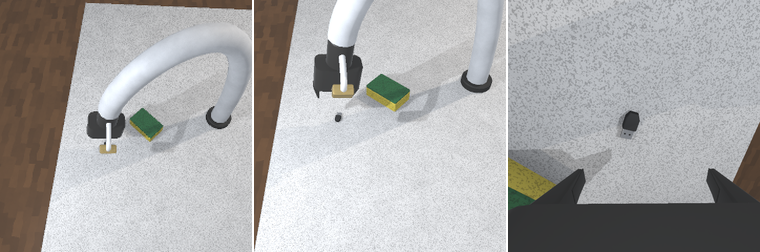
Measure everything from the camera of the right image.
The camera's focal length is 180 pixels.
| camera-to-plug seen at 629,124 distance | 18.4 centimeters |
| sensor-to-pixel 567,27 distance | 15.0 centimeters |
| spatial distance the plug seen at 629,124 to pixel 697,6 | 12.3 centimeters |
| sensor-to-pixel 527,37 distance | 15.1 centimeters |
